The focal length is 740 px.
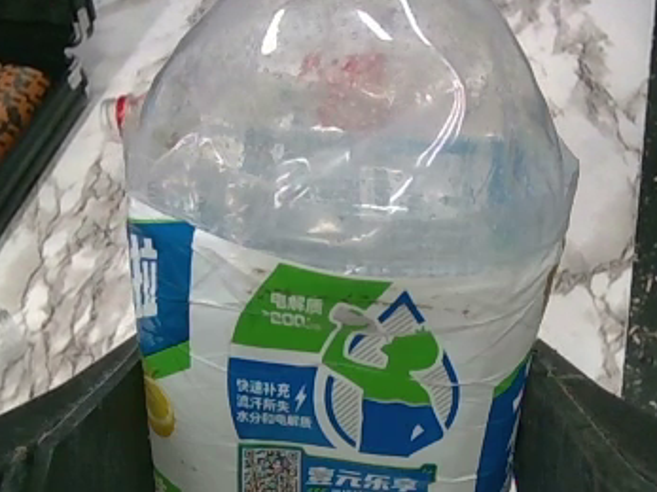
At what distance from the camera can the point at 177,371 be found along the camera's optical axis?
4.47 inches

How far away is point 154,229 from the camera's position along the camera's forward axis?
0.350ft

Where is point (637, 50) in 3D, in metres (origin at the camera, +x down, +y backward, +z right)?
(-0.146, -0.538, 0.229)

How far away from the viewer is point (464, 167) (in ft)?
0.324

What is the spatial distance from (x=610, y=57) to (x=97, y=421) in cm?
51.8

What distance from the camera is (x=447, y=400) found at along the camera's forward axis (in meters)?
0.109

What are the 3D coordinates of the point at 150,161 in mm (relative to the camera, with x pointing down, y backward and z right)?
(-12, -108, -25)

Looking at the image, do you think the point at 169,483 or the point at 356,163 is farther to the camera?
the point at 169,483

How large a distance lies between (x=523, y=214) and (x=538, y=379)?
32 mm

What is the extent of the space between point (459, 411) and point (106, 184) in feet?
1.414

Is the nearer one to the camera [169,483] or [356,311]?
[356,311]

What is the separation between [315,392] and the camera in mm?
109

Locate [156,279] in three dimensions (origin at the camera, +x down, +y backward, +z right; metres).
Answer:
(0.005, -0.110, -0.025)

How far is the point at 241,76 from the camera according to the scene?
10.4 cm

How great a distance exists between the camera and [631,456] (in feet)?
0.272

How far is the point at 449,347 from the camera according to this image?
10.4 centimetres

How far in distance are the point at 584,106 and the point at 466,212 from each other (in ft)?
1.464

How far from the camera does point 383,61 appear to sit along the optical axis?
3.96 inches

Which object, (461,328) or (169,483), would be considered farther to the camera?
(169,483)

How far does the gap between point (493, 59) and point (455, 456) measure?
0.061 m

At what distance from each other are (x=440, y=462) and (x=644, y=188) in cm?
39.4
